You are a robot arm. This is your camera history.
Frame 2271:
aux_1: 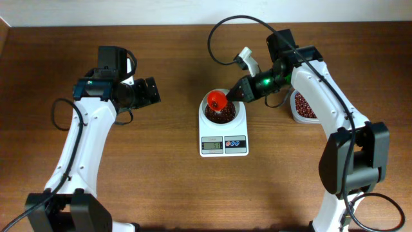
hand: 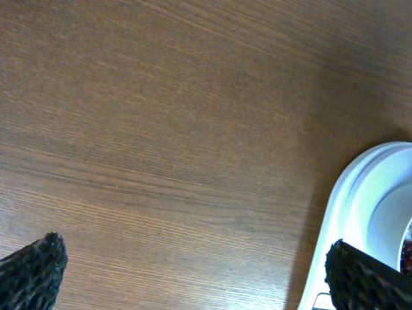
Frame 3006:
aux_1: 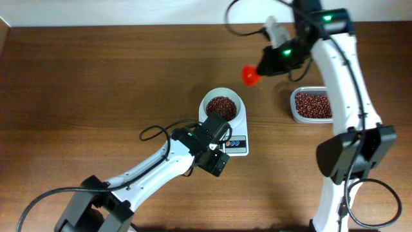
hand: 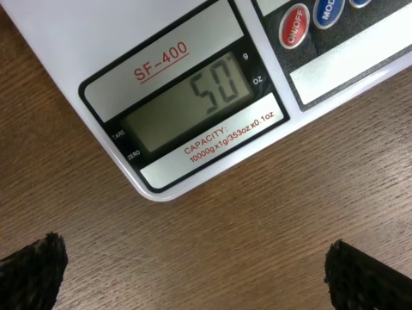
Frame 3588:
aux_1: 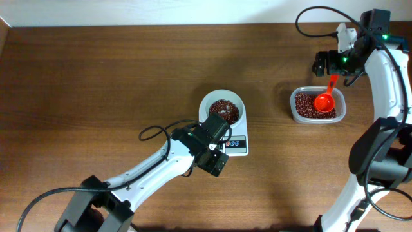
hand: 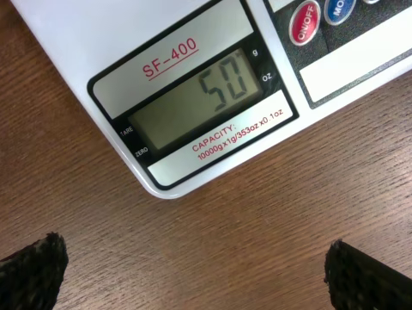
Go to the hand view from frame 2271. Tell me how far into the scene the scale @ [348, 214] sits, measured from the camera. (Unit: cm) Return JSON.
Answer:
{"value_cm": 25.6}
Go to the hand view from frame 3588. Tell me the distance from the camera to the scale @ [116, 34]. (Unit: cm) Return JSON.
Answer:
{"value_cm": 10.2}
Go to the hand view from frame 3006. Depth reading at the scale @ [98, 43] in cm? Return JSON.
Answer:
{"value_cm": 10.3}
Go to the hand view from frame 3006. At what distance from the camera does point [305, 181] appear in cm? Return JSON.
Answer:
{"value_cm": 14.1}
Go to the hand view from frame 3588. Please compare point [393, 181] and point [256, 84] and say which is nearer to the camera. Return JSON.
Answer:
{"value": "point [256, 84]"}
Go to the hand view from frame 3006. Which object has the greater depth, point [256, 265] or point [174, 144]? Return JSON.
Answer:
{"value": "point [256, 265]"}
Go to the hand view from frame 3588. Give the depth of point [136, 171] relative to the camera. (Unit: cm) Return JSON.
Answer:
{"value_cm": 12.0}
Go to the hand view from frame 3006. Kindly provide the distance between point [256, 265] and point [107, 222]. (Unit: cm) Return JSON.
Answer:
{"value_cm": 8.3}
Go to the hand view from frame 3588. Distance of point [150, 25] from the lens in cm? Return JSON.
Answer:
{"value_cm": 10.1}
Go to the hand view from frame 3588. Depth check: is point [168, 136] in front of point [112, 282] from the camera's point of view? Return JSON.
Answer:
{"value": true}
